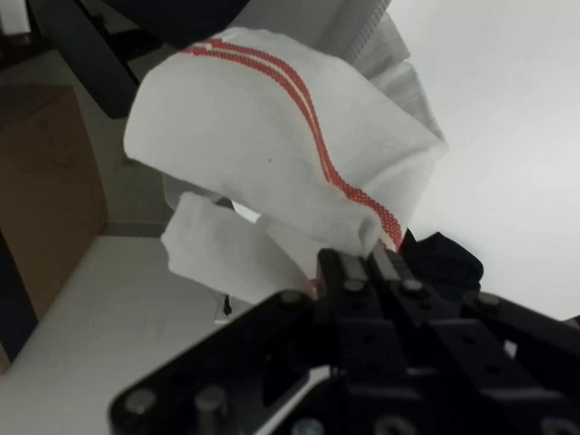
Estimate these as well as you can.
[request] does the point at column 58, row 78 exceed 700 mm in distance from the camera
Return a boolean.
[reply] true
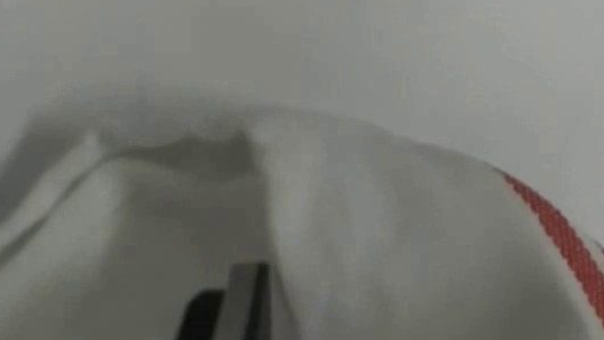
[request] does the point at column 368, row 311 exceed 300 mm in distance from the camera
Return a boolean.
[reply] false
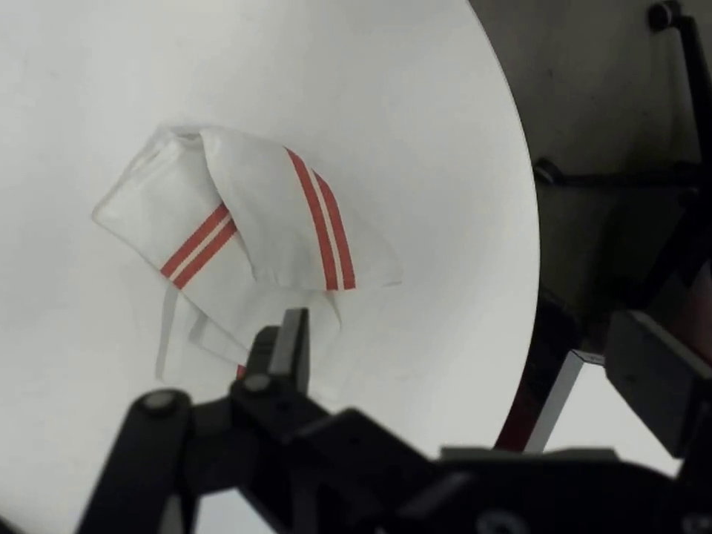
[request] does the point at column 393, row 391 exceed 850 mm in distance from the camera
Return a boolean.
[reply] false
